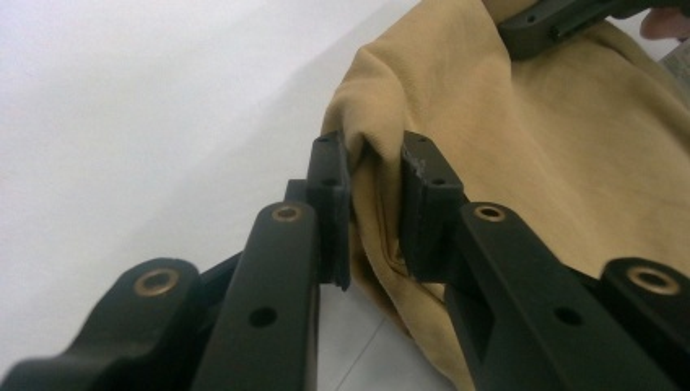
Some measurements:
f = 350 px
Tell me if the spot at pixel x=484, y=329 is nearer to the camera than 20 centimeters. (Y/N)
Y
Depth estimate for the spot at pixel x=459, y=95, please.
14.3 centimeters
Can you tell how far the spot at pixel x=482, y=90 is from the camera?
15.0 centimeters
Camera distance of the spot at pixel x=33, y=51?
12.5 centimeters
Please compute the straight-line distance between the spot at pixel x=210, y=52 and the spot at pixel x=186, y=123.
3.6 centimeters
